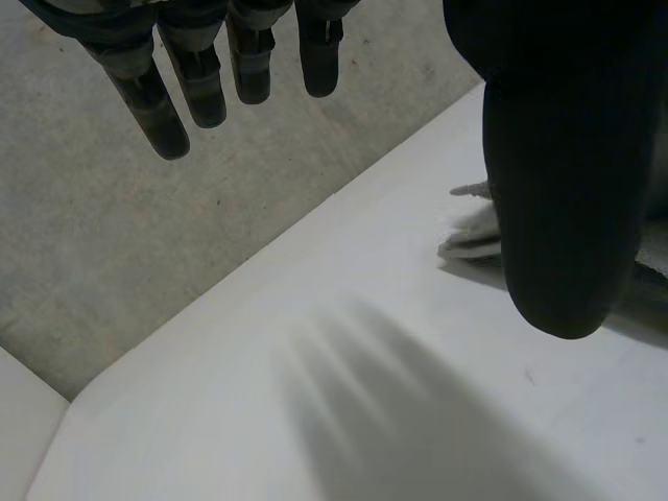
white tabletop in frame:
yep
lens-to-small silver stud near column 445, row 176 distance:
not found
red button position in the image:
no red button visible
